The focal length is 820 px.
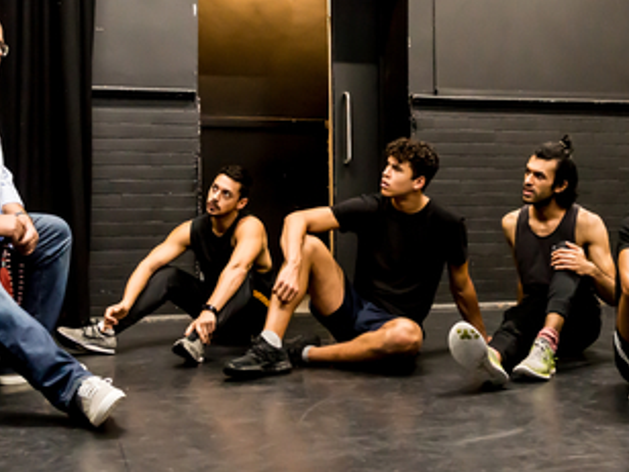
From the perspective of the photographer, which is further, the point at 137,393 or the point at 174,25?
the point at 174,25

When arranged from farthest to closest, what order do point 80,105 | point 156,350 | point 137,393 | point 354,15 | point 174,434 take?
point 354,15 > point 80,105 > point 156,350 > point 137,393 > point 174,434

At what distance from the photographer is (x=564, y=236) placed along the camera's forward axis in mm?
3194

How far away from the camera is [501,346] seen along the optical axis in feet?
9.57

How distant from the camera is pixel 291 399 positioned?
2.63 metres

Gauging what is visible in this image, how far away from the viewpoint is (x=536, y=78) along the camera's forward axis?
5.39 meters

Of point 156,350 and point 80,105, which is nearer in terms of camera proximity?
point 156,350

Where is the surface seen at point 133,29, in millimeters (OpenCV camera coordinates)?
(-1063, -1218, 4831)

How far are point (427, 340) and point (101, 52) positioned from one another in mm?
2515

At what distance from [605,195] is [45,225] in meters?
3.90

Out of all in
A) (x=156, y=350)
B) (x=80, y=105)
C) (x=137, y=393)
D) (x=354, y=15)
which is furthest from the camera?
(x=354, y=15)

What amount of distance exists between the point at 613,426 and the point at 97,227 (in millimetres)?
3323

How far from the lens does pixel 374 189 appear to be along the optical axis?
18.1 feet

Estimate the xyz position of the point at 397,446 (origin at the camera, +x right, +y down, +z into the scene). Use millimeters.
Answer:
(208, 525, 2048)

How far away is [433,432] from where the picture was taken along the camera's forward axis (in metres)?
2.19

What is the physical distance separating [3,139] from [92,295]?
100cm

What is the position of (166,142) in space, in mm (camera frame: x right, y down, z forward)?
(-874, -559, 4865)

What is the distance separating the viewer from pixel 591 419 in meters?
2.30

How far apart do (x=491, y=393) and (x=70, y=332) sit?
6.72 ft

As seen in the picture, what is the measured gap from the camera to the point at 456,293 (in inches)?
127

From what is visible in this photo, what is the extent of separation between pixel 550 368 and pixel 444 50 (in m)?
2.90

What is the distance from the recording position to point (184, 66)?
193 inches

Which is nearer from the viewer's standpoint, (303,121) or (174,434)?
(174,434)
